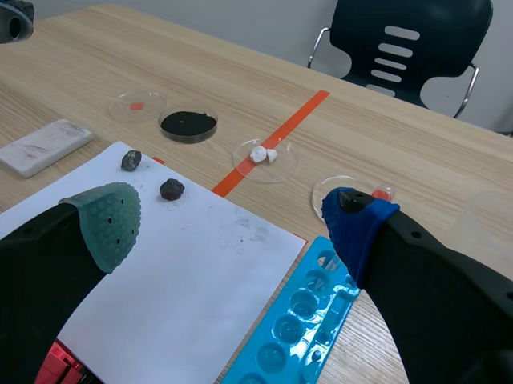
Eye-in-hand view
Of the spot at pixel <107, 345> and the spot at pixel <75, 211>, the spot at pixel <107, 345> is lower.
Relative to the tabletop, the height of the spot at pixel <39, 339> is 20.2 centimetres.
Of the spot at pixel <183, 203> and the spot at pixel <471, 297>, the spot at pixel <183, 203> is lower.
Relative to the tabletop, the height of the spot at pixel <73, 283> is 20.2 centimetres.
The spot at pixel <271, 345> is 2.4 centimetres above the tabletop.
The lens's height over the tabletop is 29.3 centimetres.
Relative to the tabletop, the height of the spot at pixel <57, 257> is 21.3 centimetres.
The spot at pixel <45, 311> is 20.6 centimetres above the tabletop.
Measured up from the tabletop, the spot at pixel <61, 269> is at 21.0 centimetres.
